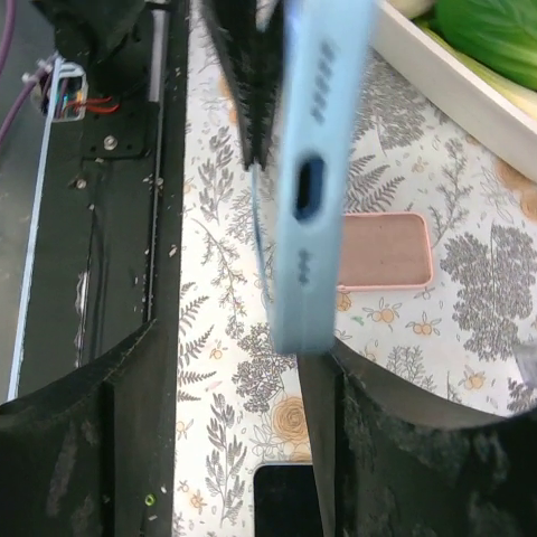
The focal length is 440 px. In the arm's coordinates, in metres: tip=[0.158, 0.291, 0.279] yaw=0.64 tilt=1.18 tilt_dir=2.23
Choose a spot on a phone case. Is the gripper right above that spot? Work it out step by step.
Phone case: at (319, 167)
Spot straight below the gripper: (251, 383)
Offset right in the picture ~ 0.021 m
Offset up in the picture ~ 0.012 m
Picture right, in the arm's axes = (cos(yaw), sin(yaw)) = (cos(0.64), sin(0.64)) = (0.802, 0.597)
Picture up, in the arm's axes = (-sin(yaw), cos(yaw)) = (-0.597, 0.802)
Move = offset right * picture right + offset up * picture up = 0.021 * (0.802, 0.597) + 0.012 * (-0.597, 0.802) = (0.010, 0.022) m
Target = tip + move = (0.158, 0.291) + (0.010, 0.022) = (0.168, 0.313) m
Distance to move = sqrt(0.010**2 + 0.022**2) = 0.024 m
Lined up (within 0.02 m)? 0.024 >= 0.02, so no
